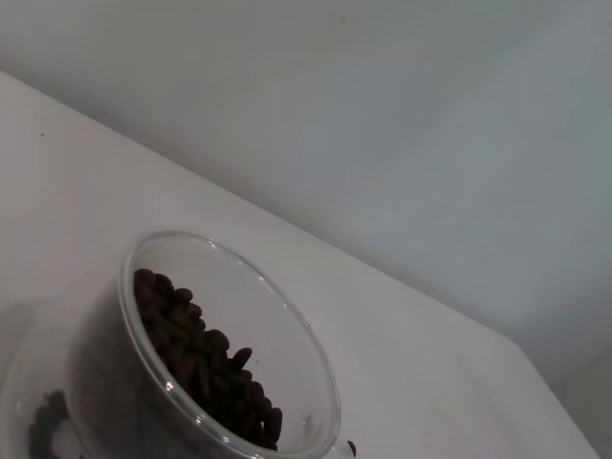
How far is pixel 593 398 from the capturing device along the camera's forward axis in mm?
1023

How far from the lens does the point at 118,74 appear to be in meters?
0.382

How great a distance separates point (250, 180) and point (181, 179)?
0.080 meters

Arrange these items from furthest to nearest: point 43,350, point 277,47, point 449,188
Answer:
point 449,188 > point 277,47 > point 43,350

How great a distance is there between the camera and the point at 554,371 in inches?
40.67

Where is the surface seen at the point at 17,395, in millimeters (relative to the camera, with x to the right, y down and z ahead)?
(-98, 57, 204)

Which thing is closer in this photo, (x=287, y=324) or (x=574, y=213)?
(x=287, y=324)

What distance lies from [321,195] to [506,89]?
0.623 feet

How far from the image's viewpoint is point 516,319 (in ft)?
2.804

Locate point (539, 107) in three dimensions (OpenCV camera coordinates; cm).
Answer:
(22.8, -11.8, 55.7)

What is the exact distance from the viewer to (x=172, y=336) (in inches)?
7.00

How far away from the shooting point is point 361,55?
17.48 inches

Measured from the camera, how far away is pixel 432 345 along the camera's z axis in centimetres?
59.0

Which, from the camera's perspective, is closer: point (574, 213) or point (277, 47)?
point (277, 47)

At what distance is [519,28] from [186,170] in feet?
0.968

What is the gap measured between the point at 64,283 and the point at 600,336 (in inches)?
38.32

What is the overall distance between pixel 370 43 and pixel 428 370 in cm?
28.9

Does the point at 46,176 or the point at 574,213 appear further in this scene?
the point at 574,213

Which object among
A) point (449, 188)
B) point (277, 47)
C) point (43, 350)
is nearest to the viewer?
point (43, 350)

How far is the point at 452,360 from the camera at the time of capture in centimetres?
60.4

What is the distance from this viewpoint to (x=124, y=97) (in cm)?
39.5

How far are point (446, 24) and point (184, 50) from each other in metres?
0.204

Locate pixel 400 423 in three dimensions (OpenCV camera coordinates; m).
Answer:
(0.071, 0.134, 0.412)
